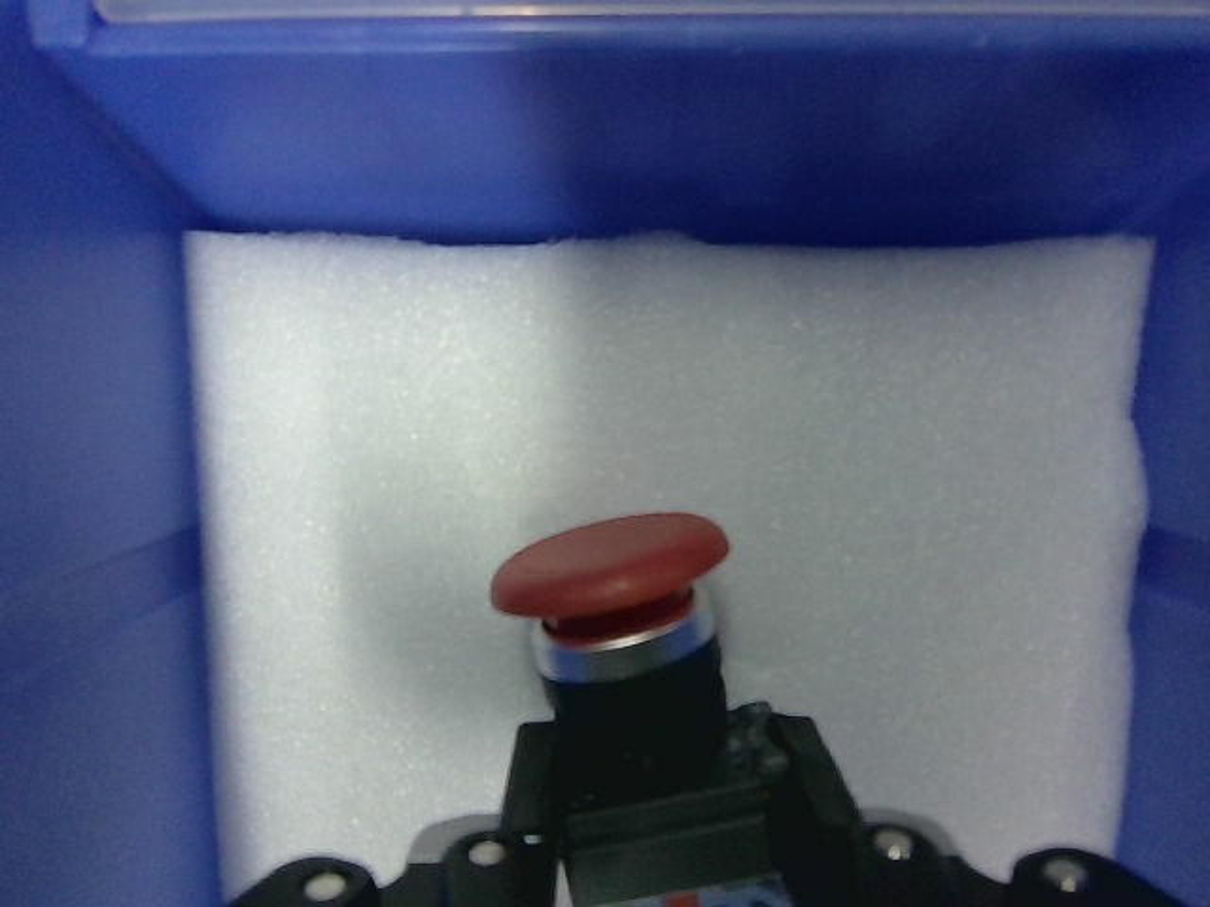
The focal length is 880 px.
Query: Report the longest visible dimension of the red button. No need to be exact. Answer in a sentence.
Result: Taking its longest dimension, the red button measures about 4 cm.
